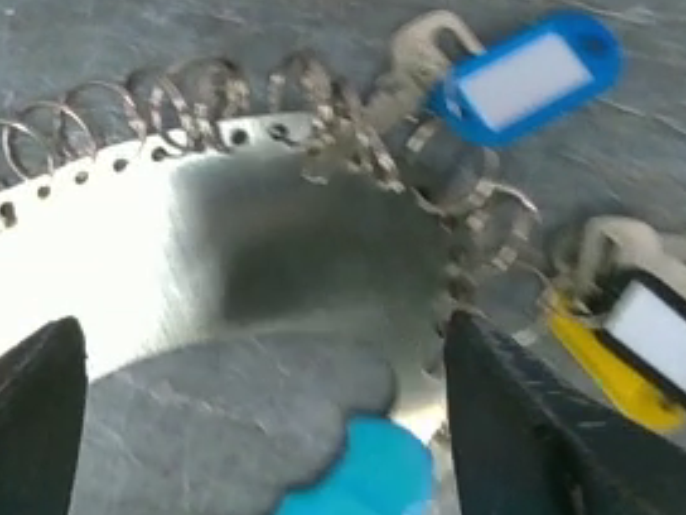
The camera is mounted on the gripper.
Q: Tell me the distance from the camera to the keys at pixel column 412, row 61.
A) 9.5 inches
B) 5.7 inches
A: A
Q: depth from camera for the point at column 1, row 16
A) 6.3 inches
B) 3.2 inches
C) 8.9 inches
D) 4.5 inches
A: C
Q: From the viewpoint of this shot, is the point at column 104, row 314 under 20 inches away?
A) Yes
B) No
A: A
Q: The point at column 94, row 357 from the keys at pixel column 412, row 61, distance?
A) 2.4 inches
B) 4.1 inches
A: B
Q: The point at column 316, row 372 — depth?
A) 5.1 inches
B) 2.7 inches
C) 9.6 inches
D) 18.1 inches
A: C
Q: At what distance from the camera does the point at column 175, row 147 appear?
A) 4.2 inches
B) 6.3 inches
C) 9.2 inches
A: C
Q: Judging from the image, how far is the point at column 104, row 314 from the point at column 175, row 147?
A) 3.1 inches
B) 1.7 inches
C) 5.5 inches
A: B
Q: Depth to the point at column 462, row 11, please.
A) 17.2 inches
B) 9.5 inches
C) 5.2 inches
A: B
